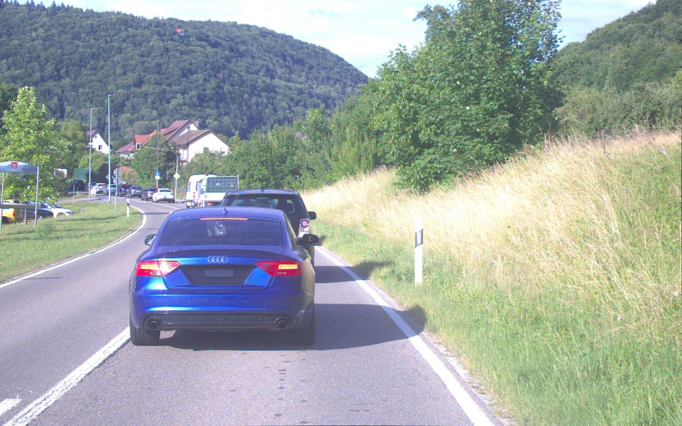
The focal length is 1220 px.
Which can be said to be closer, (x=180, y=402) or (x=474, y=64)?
(x=180, y=402)

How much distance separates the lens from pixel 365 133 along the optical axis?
7083 cm

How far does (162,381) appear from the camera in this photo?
9.97m

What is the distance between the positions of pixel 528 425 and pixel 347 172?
6638 centimetres

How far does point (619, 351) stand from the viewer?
9.80 metres

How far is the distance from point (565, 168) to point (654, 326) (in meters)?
21.1

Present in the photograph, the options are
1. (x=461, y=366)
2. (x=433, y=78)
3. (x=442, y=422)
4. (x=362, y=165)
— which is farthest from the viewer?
(x=362, y=165)

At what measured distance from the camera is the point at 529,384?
29.9ft

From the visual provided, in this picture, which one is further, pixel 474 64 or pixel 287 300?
pixel 474 64

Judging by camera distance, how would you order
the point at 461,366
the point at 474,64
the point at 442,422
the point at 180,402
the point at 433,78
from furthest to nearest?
the point at 433,78
the point at 474,64
the point at 461,366
the point at 180,402
the point at 442,422

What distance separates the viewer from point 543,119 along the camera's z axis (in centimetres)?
4268

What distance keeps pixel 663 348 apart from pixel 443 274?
9.69 metres

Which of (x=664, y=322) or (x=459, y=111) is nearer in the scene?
(x=664, y=322)

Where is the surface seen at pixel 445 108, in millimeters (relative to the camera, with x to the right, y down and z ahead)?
(4142, -3867, 47338)

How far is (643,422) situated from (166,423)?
3.12m

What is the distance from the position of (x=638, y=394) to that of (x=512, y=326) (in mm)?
3915

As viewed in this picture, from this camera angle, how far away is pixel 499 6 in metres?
39.7

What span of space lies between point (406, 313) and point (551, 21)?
26.7 m

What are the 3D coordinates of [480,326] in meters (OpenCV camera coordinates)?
(1.49, 1.23, 12.83)

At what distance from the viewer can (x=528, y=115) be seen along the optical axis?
134 feet

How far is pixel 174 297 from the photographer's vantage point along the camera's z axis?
1112 centimetres

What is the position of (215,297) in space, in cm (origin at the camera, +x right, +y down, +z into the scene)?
(-112, 80, 1101)

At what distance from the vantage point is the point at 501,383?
377 inches
